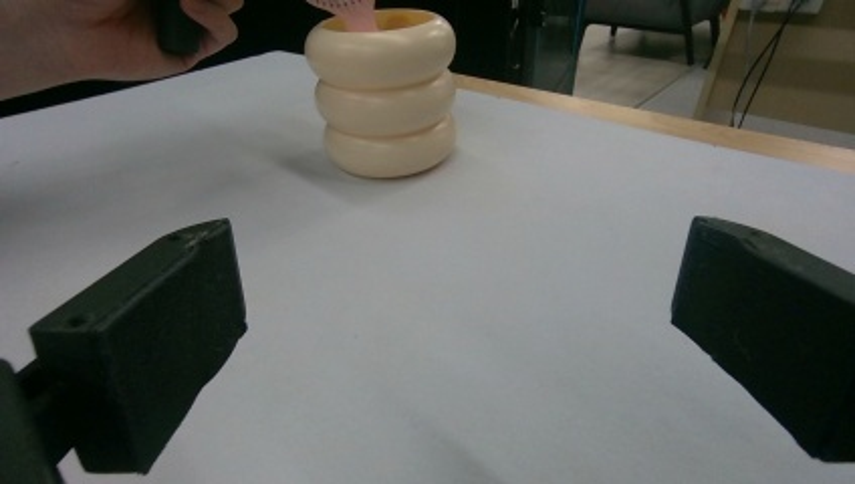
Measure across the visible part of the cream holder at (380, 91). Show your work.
Actual size: about 9.6 cm
Edge pixels: (315, 93), (454, 93)
Size in pixels = 454 - 315 = 139 px
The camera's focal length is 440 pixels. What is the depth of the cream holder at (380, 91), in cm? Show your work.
Depth = focal length * actual size / size in pixels = 440 * 9.6 / 139 = 30.4 cm
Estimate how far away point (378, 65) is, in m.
0.267
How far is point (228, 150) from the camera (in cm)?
37.6
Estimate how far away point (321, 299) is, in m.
0.222
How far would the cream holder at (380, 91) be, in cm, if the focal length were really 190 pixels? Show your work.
Depth = focal length * actual size / size in pixels = 190 * 9.6 / 139 = 13.1 cm
